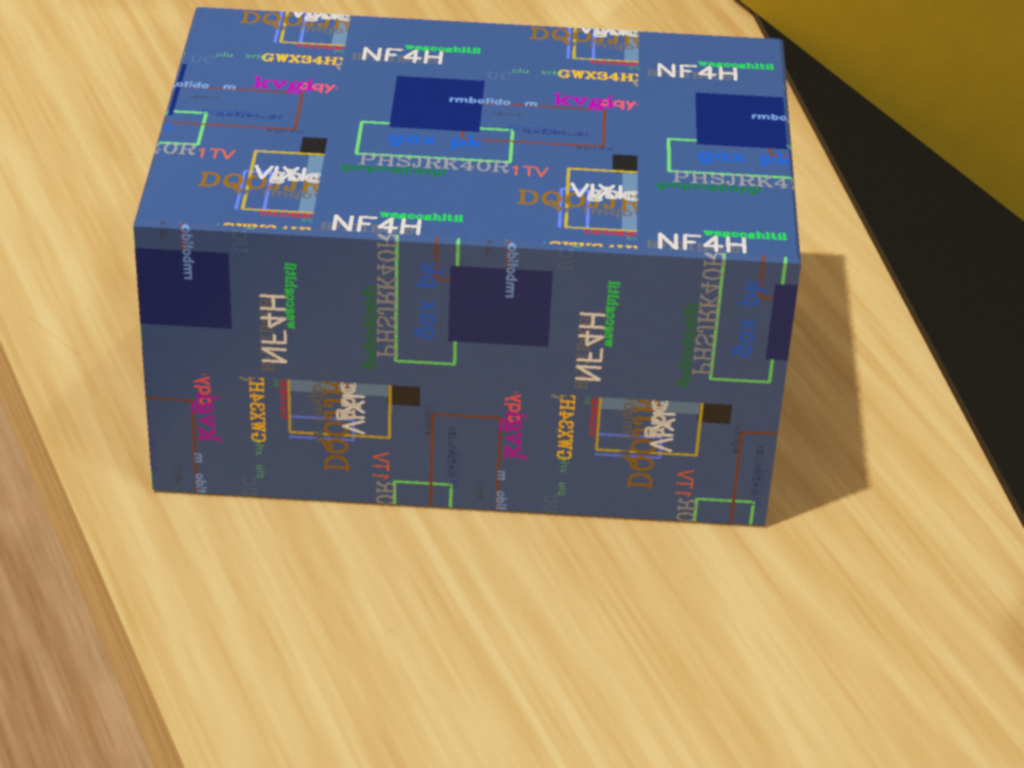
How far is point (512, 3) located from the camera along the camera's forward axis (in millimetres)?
638

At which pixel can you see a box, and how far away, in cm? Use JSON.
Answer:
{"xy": [469, 266], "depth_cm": 44.5}

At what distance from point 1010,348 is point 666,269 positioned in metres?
0.115

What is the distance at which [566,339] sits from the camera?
0.454 m

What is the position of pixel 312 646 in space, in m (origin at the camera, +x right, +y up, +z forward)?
(-0.037, -0.049, 0.451)

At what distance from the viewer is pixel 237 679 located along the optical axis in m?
0.444

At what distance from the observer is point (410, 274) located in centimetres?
44.7

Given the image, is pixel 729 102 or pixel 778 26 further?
pixel 778 26

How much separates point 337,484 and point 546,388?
0.158ft

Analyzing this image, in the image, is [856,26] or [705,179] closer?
[705,179]

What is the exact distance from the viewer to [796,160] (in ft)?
1.919

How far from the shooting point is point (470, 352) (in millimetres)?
457

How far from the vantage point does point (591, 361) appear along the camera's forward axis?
18.01 inches

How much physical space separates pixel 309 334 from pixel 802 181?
16.6 centimetres

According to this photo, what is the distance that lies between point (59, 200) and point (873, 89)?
0.199m

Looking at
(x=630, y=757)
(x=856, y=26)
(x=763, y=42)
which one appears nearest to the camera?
(x=630, y=757)

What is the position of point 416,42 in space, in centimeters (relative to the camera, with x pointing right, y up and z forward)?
(-1.9, 6.9, 49.5)

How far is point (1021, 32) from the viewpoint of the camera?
0.544 m
